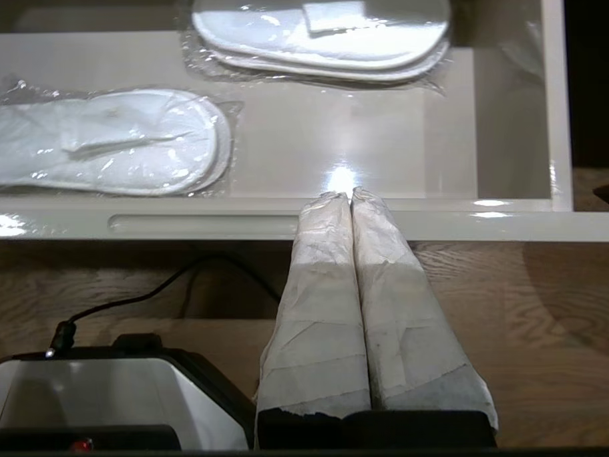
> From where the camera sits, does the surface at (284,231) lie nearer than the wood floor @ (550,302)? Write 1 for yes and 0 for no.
1
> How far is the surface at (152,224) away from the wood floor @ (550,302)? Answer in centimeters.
About 81.6 centimeters.
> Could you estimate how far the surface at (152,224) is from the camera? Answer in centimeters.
About 28.6 centimeters.
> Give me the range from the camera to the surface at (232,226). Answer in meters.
About 0.284 meters.
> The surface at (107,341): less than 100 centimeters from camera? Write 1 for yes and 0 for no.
1
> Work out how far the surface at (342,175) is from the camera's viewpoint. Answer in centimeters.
About 46.0 centimeters.
